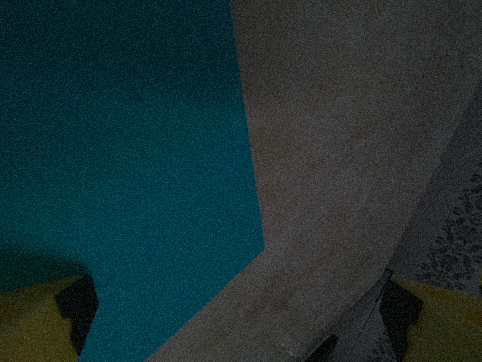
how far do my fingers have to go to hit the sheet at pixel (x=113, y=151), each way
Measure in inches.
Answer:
Left: 1.4 inches, up: 1.7 inches and forward: 0.3 inches
